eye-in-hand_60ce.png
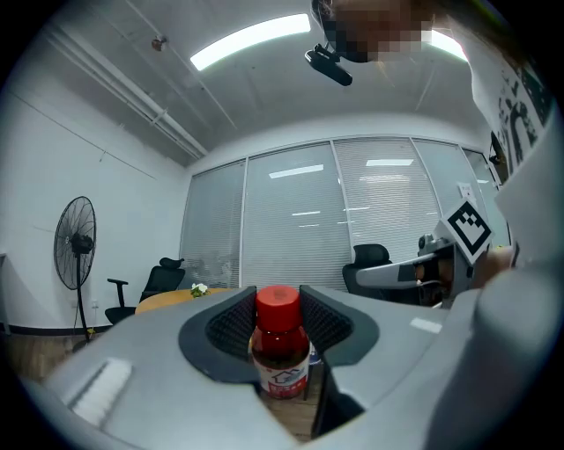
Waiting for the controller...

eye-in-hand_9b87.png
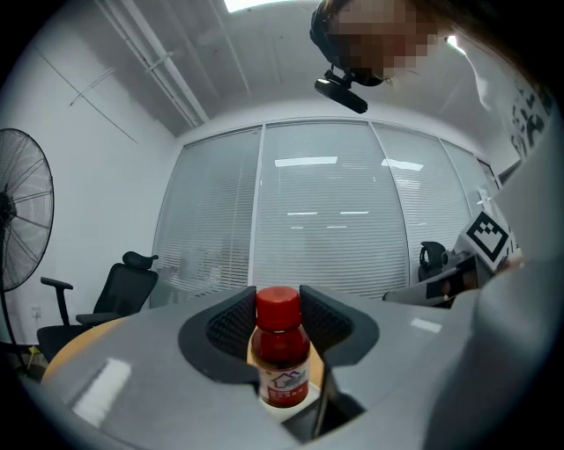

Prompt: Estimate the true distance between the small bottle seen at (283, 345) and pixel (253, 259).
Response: About 80cm apart.

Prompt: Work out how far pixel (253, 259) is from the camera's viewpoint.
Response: Its depth is about 85cm.

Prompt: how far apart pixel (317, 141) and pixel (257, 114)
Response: Looks like 82cm.

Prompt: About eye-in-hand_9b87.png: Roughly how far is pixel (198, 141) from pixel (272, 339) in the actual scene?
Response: I get 192cm.

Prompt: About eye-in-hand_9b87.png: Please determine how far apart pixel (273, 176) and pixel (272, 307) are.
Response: They're about 104cm apart.

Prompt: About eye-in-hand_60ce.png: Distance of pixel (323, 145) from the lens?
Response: Roughly 147cm from the viewpoint.

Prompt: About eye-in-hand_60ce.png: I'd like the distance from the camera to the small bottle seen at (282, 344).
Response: I'd estimate 9cm.

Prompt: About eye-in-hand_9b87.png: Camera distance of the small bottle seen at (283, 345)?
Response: Close to 8cm.

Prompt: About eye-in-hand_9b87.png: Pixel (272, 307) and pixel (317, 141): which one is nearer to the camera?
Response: pixel (272, 307)

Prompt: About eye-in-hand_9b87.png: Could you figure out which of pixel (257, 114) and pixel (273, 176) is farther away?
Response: My answer is pixel (257, 114).

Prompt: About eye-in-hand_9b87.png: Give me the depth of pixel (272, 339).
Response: Looks like 8cm.

